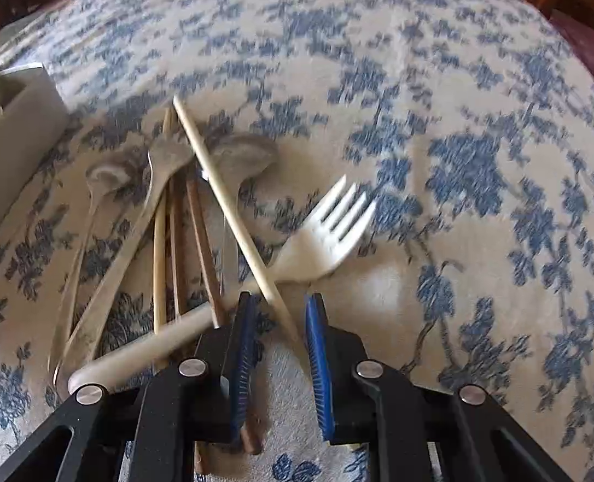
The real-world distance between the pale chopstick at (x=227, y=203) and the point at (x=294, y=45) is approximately 18 centimeters.
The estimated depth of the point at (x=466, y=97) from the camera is 20 centimeters.
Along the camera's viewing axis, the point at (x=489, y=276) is 14 centimeters out.
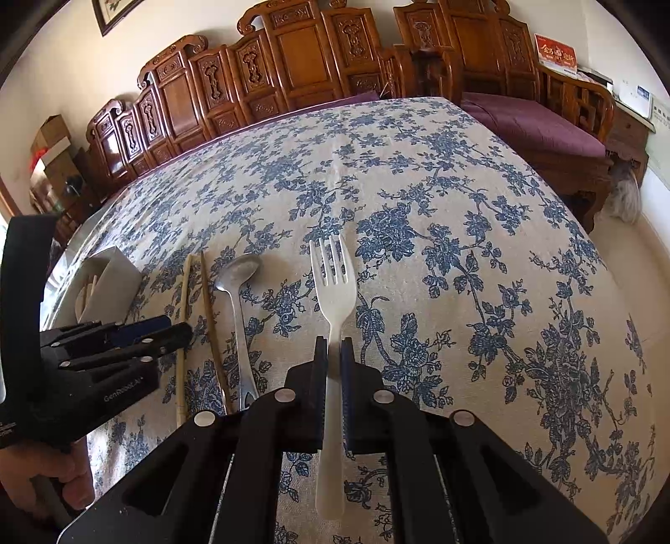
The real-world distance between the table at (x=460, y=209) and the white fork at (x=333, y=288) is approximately 14 centimeters.
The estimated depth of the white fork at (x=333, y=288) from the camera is 16 centimeters.
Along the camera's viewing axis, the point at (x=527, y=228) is 17 centimeters out.
